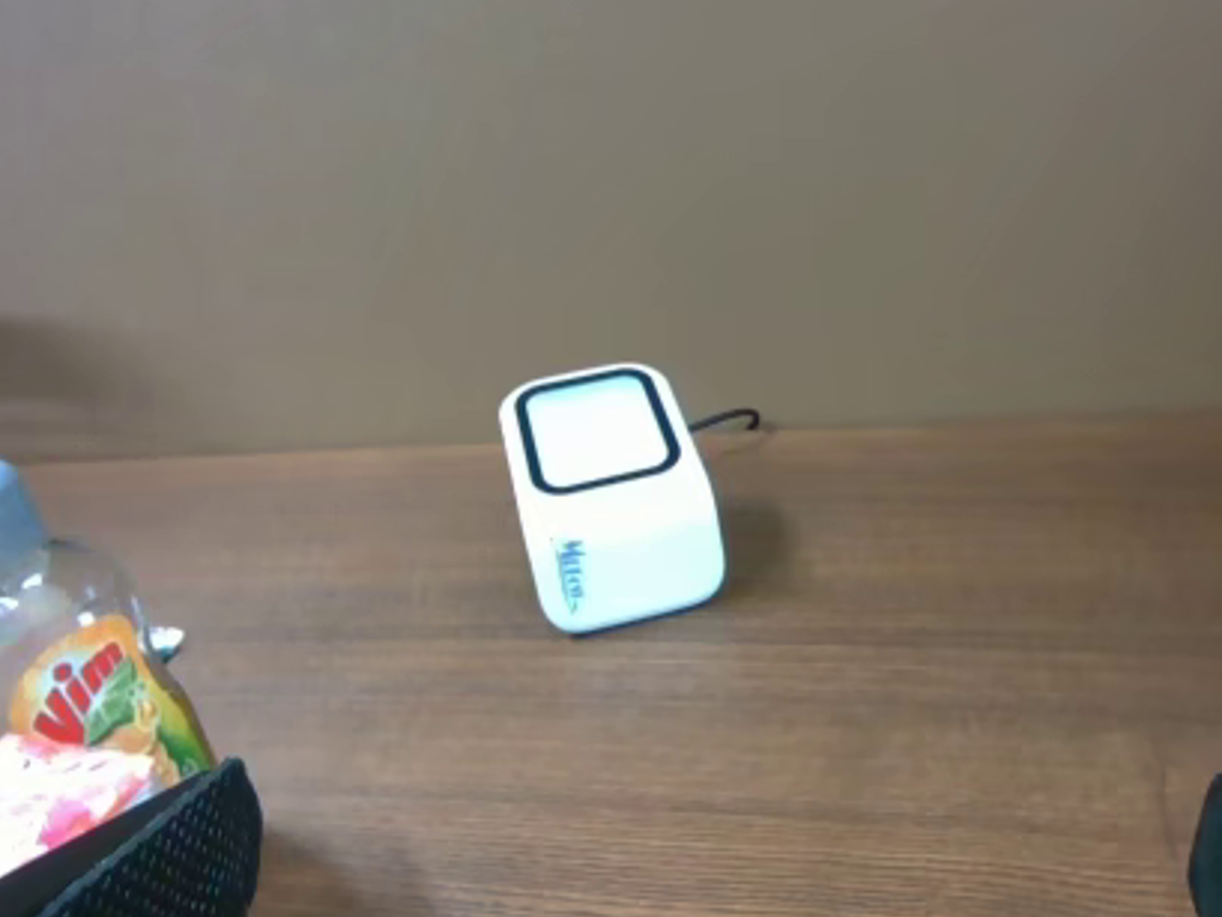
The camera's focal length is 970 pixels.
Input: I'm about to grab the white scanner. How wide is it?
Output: Around 86 millimeters.
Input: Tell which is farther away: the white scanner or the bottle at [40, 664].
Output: The white scanner.
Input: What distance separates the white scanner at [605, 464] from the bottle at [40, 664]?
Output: Around 236 millimeters.
